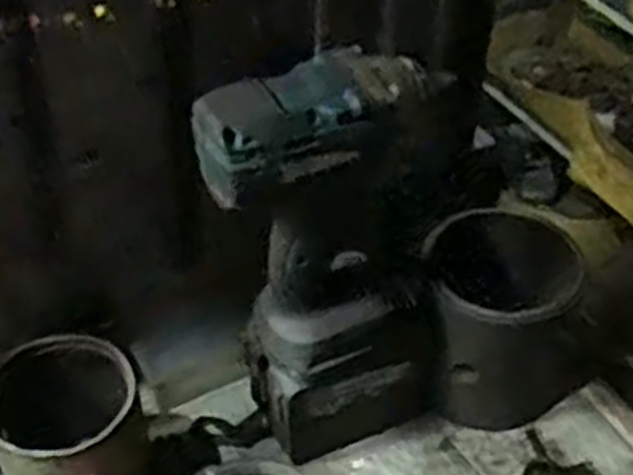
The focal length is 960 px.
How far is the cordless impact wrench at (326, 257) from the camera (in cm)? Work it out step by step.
Opposite edges: (313, 54), (402, 423)
Physical span across the line of sight ~ 23.6 cm
Span in pixels = sqrt((402 - 313)**2 + (423 - 54)**2) = 380 px
Depth = focal length * physical span / span in pixels = 960 * 23.6 / 380 = 59.6 cm
